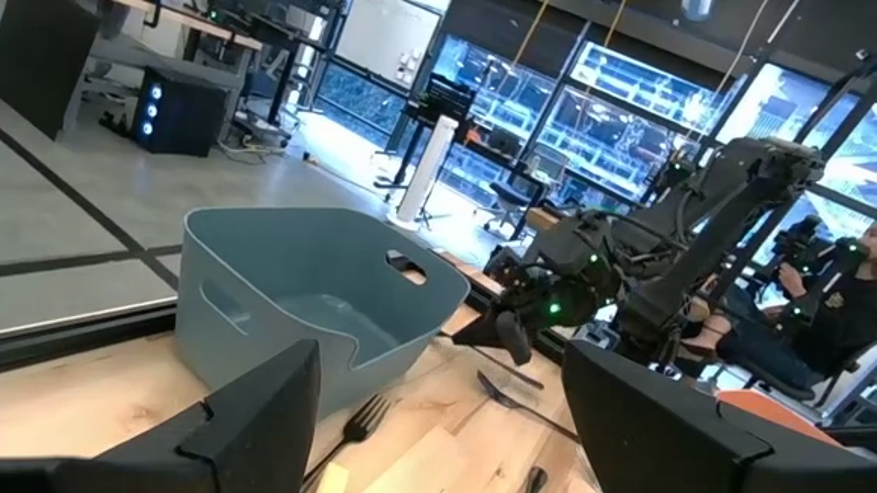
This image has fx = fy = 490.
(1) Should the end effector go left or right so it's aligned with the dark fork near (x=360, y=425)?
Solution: left
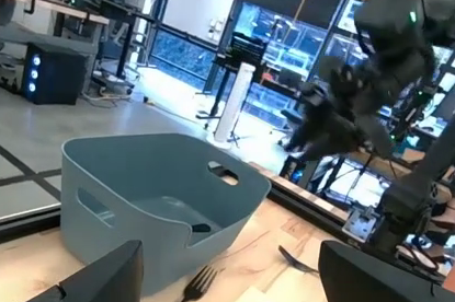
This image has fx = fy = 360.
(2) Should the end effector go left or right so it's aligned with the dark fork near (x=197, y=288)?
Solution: left
